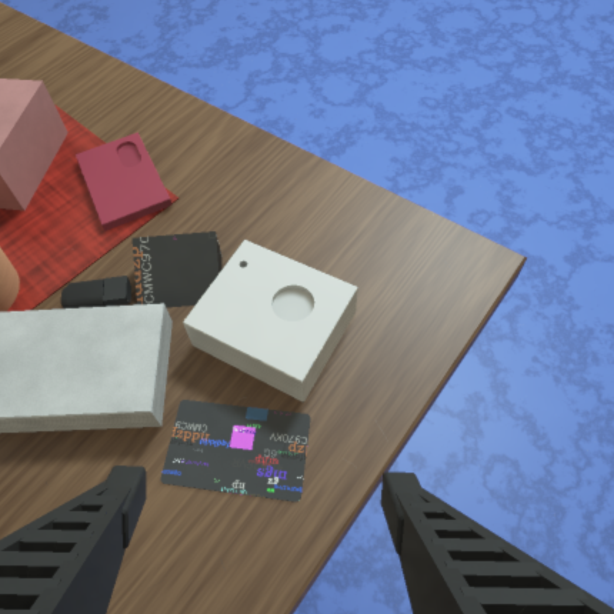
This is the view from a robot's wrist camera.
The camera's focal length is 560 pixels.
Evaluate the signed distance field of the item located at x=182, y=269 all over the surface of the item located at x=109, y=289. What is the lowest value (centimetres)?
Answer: ~0.5 centimeters
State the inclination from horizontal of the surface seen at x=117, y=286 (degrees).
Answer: ~1 deg
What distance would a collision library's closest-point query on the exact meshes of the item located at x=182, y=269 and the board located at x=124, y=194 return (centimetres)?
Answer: ~4.3 centimeters
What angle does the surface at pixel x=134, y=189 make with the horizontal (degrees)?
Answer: ~0 deg
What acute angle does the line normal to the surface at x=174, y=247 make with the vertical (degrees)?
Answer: ~34 deg
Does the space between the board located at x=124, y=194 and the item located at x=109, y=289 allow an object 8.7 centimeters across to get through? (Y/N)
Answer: N
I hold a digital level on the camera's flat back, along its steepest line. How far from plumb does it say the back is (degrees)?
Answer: ~59 deg
